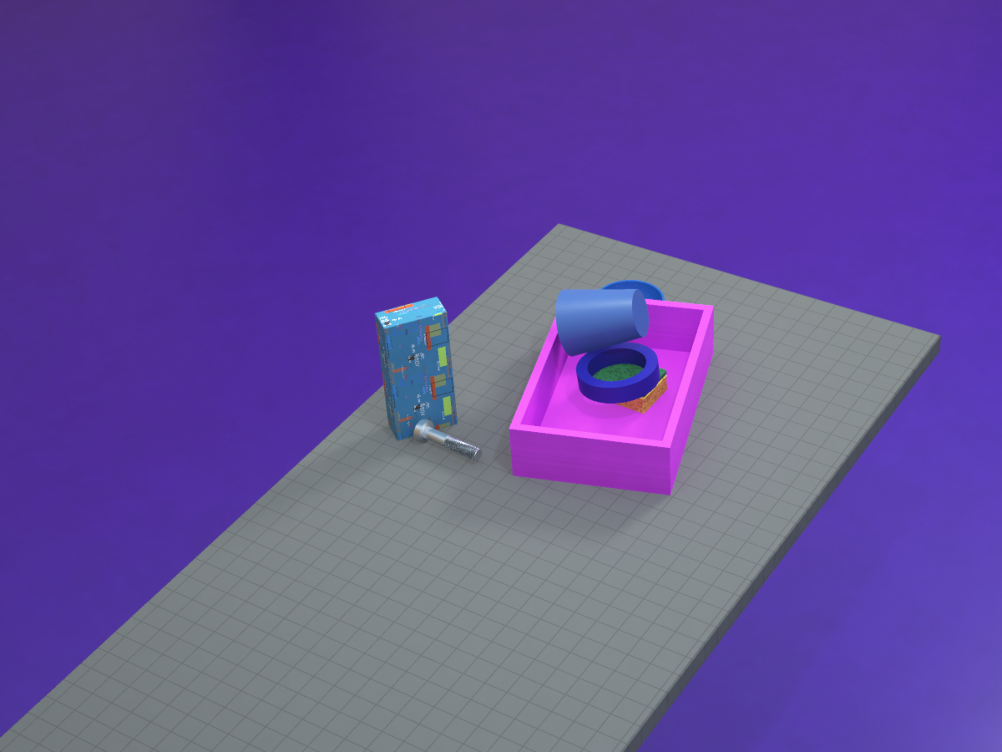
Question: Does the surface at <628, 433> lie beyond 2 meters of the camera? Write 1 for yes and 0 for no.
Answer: 1

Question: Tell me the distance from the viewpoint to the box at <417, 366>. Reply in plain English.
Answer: That's 2.46 meters.

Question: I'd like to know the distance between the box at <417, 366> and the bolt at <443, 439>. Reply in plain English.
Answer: Estimated: 0.10 meters.

